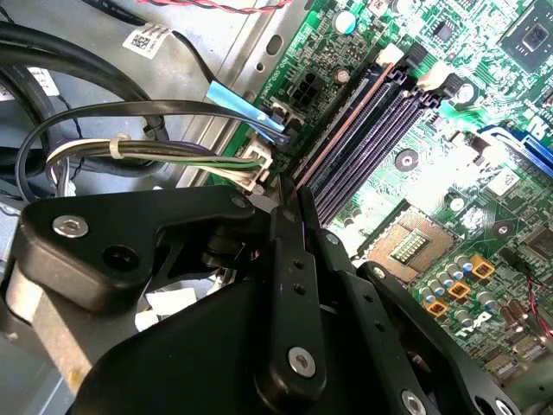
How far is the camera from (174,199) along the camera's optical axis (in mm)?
95

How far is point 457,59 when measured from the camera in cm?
15.1

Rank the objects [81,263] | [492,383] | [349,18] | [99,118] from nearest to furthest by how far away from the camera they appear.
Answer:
[81,263]
[492,383]
[349,18]
[99,118]

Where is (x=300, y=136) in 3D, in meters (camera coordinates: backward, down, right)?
(-0.167, -0.034, 0.012)

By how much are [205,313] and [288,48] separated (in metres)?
0.12

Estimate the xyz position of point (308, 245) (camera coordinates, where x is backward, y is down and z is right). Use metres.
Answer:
(-0.121, 0.014, 0.012)

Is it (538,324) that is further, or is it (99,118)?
(538,324)

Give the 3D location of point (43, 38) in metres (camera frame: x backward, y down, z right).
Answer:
(-0.114, -0.057, -0.078)

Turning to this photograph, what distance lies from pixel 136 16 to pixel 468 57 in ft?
0.49

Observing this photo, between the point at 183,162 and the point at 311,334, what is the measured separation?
0.08 metres

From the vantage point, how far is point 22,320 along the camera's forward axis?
2.80 inches

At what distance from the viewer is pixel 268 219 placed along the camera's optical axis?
12.4 centimetres

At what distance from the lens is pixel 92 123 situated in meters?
0.18

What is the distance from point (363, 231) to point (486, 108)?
0.280ft

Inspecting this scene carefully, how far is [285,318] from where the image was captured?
0.07 meters

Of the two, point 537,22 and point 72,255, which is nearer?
point 72,255

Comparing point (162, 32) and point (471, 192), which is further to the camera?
point (471, 192)

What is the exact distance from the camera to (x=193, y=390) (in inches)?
2.20

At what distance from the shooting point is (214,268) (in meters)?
0.11

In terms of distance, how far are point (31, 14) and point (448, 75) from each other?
183 millimetres

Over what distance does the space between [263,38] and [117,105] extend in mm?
74

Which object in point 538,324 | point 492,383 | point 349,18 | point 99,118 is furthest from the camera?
point 538,324

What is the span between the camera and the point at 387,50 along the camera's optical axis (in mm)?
136
